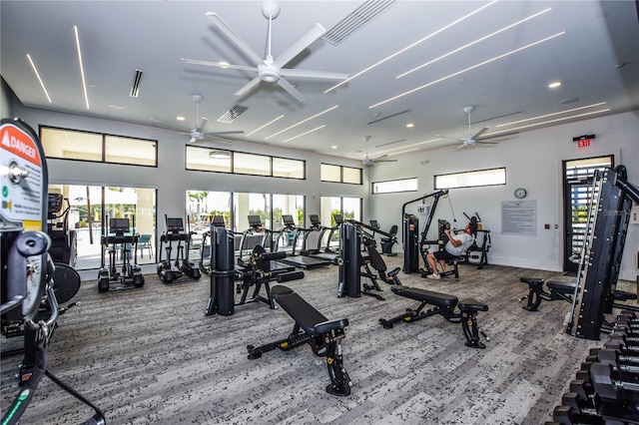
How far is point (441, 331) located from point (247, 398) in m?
2.47

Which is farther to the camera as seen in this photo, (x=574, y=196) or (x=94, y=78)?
(x=574, y=196)

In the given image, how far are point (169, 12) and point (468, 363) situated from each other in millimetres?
4819

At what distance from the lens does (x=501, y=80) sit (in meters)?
4.80

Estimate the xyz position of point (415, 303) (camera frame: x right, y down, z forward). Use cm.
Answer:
(158, 150, 477)

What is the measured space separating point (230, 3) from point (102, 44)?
1.96 meters

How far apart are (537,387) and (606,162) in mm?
6793

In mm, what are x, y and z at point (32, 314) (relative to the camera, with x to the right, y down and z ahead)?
(-1276, 455, 1294)

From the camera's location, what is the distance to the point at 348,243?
5.14 metres

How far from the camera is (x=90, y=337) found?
11.3 ft

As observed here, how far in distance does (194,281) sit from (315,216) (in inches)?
162

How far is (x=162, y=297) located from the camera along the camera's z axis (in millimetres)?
5164

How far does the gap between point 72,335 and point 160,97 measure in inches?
164

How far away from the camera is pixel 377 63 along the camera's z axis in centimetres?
425

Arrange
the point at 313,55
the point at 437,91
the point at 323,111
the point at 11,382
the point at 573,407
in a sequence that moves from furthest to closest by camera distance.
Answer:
the point at 323,111 > the point at 437,91 > the point at 313,55 > the point at 11,382 > the point at 573,407

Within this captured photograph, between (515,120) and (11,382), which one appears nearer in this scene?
(11,382)

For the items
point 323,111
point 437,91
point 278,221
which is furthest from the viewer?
point 278,221

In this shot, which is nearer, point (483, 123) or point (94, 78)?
point (94, 78)

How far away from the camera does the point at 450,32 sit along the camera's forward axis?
3547mm

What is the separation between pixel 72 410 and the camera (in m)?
2.18

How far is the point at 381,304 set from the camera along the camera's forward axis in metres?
4.67

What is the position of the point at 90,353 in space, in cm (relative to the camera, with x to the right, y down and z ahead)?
(-241, 149, 307)

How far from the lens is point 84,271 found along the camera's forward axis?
21.3 ft
